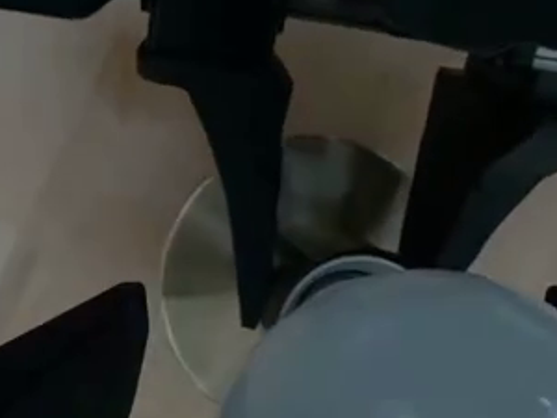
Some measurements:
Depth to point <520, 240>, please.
21.9 centimetres
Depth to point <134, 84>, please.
20.1 centimetres
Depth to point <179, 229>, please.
20.3 centimetres
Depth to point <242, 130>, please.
13.0 centimetres
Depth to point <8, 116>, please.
19.8 centimetres
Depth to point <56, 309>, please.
20.3 centimetres
